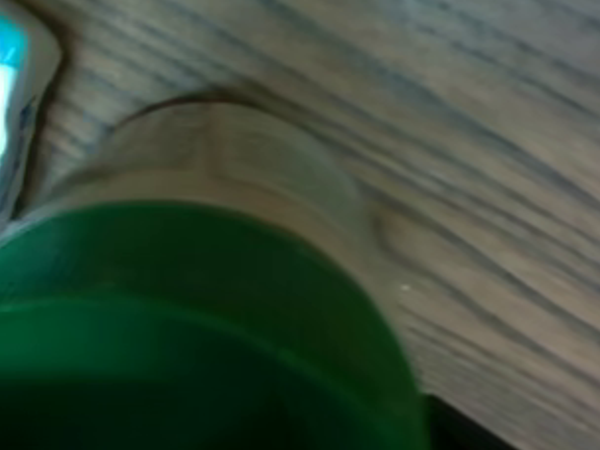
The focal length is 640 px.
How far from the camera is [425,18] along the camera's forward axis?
127 millimetres

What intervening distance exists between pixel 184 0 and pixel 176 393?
0.09m

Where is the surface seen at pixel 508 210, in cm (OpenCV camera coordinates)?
(4.1, -0.3, 14.2)

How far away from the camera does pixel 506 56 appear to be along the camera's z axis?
0.426 ft

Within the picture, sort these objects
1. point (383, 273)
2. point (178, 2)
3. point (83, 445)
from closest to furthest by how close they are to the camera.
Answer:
point (83, 445) → point (178, 2) → point (383, 273)

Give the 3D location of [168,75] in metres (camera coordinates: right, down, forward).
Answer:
(-0.027, -0.031, 0.129)

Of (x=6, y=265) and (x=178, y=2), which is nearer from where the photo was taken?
(x=6, y=265)

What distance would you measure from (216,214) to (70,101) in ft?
0.24

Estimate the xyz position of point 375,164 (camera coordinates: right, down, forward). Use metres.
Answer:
(0.015, -0.013, 0.137)

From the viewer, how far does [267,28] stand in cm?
12.6

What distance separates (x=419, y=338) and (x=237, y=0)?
0.08 metres

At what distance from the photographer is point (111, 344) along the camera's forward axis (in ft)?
0.19

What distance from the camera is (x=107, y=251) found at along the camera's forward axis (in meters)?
0.06

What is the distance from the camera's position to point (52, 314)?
5.7 centimetres

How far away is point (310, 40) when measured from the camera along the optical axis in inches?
5.01

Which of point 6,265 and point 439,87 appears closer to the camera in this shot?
point 6,265

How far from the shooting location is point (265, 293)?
66 mm

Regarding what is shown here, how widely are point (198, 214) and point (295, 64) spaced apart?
0.213 ft

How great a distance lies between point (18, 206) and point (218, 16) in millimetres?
63

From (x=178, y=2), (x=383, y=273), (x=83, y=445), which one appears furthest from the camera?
(x=383, y=273)

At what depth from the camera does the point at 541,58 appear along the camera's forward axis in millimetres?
130

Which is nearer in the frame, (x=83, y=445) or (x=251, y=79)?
(x=83, y=445)

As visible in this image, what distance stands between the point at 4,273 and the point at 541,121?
10.8 cm
